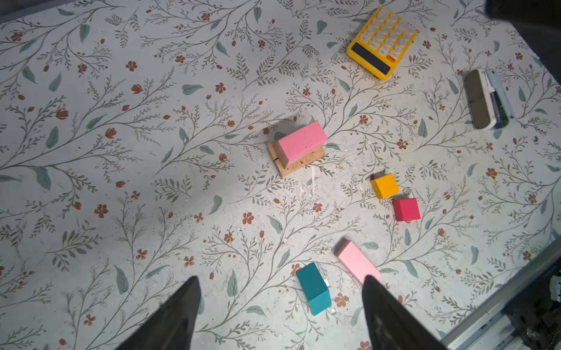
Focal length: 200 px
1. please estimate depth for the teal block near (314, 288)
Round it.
About 25 cm.
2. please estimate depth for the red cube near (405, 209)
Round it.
About 30 cm.
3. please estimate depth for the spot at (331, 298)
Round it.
About 27 cm.
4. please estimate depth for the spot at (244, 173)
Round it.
About 30 cm.
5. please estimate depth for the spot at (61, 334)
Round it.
About 24 cm.
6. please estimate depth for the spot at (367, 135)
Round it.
About 33 cm.
